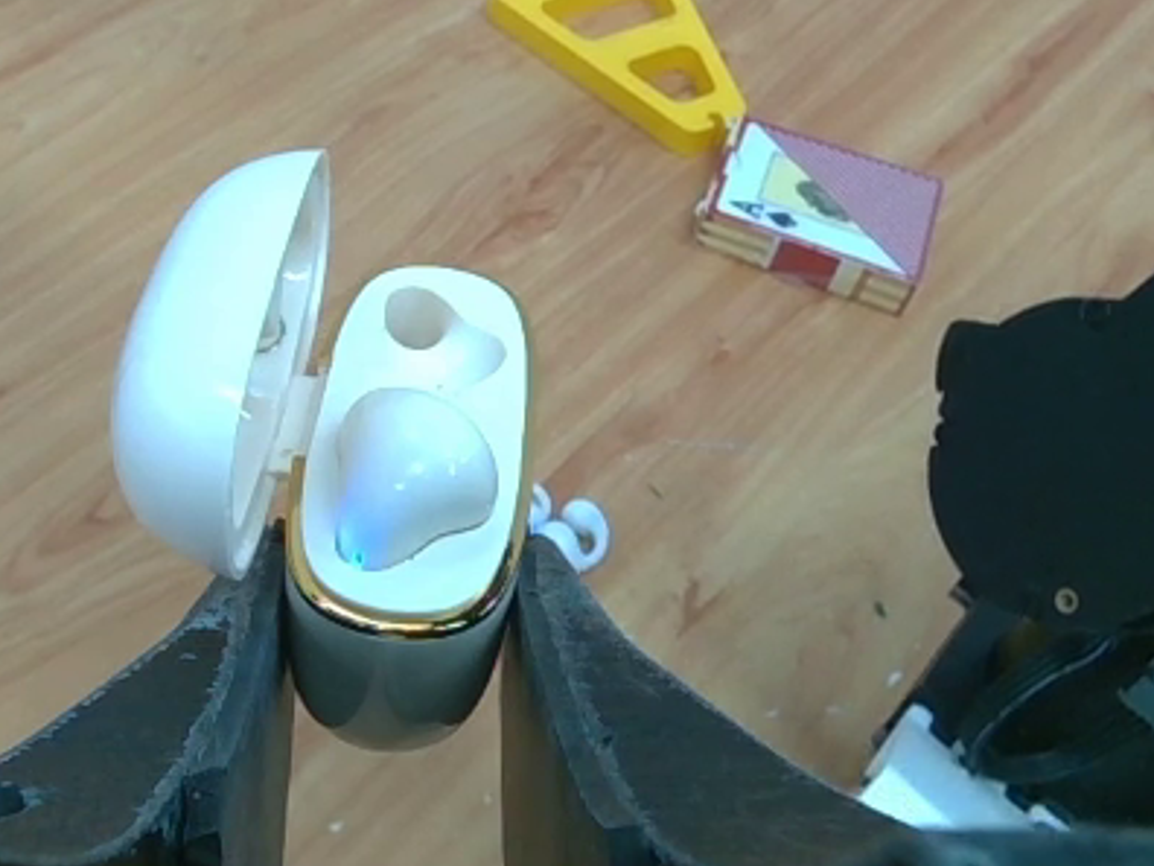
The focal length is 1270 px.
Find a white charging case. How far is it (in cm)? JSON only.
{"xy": [225, 418], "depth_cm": 10.6}
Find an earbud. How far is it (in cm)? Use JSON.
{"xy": [415, 453], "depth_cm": 11.3}
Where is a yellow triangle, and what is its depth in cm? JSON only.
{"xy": [622, 62], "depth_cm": 57.8}
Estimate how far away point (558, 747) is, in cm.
8.8
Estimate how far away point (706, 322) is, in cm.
51.2
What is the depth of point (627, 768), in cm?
8.1
